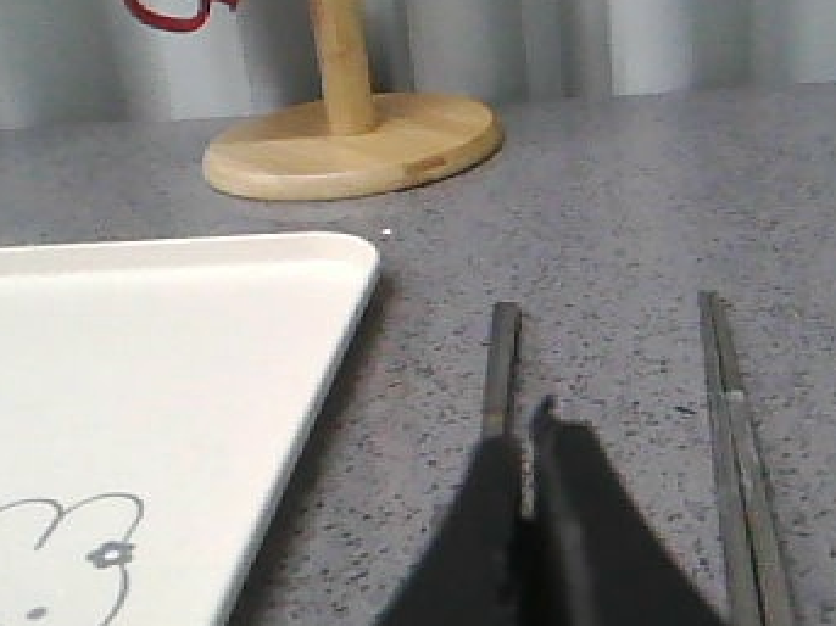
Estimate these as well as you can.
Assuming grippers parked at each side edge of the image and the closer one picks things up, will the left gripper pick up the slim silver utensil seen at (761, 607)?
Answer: No
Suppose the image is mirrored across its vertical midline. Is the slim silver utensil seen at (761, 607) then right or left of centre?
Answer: Left
